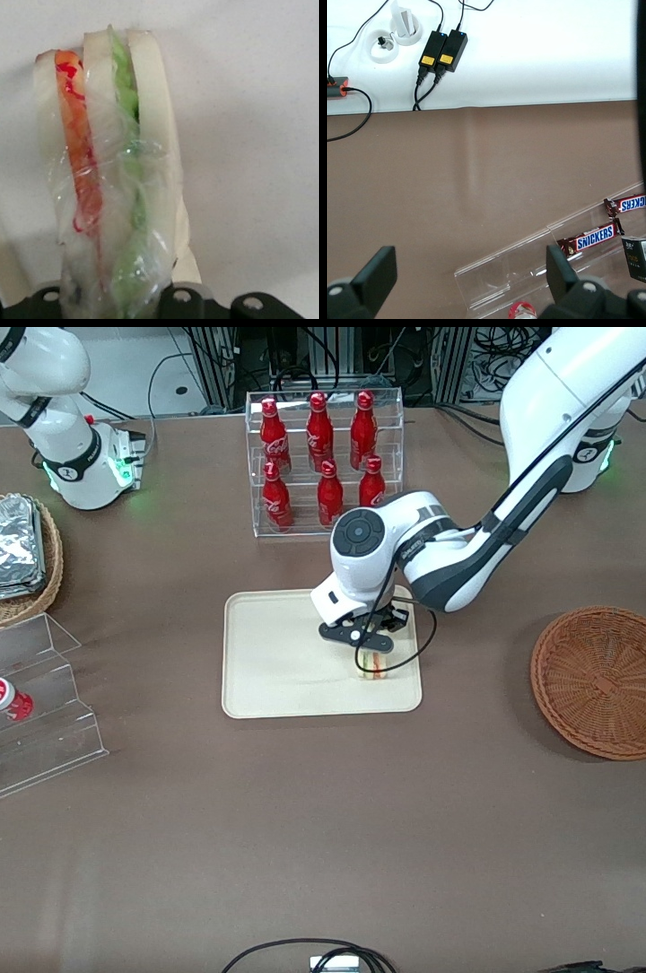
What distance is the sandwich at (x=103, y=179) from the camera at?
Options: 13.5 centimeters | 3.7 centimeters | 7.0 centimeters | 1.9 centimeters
13.5 centimeters
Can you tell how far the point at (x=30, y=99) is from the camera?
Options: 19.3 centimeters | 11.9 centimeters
19.3 centimeters
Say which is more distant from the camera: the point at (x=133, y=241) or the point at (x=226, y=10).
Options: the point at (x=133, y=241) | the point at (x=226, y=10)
the point at (x=226, y=10)
